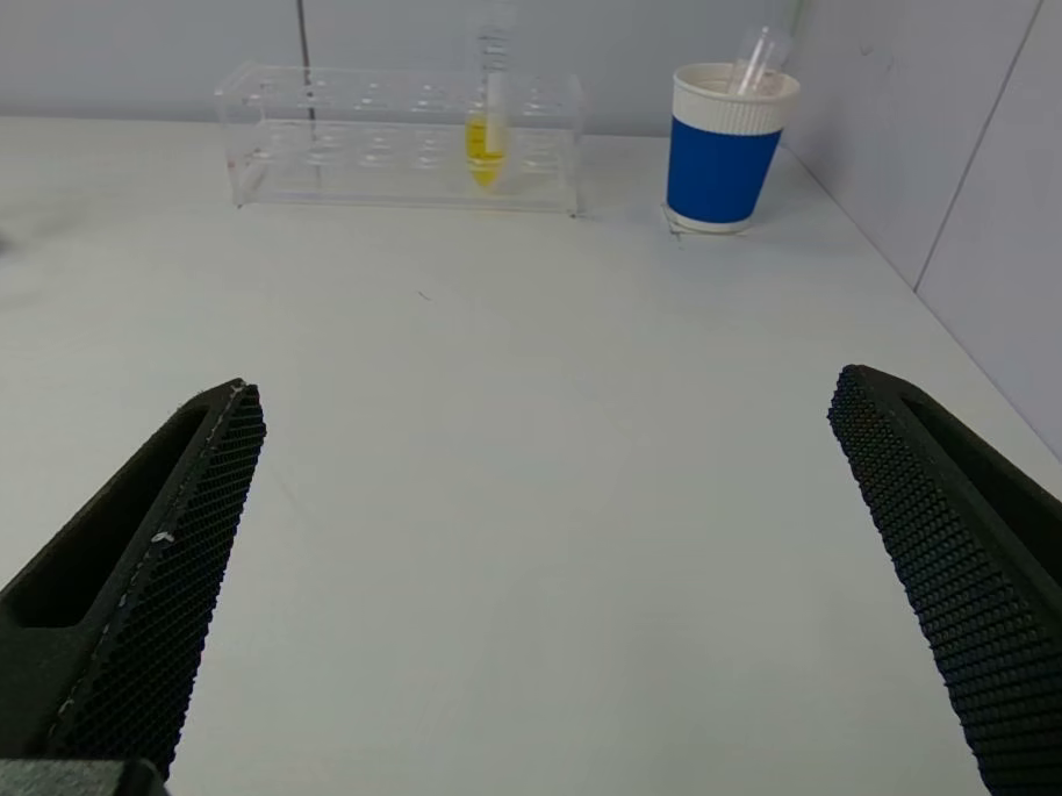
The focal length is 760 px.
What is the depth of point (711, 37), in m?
0.627
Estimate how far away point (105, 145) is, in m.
0.600
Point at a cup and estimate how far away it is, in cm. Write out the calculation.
Pixel: (729, 126)
Edge pixels: (726, 231), (736, 93)
Size in the image = √((736 − 726)² + (231 − 93)²) = 138 px
Physical size ≈ 8.8 cm
Depth = focal length × physical size ÷ size in the image = 760 × 8.8 ÷ 138 = 48.5 cm
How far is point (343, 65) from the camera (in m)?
0.638
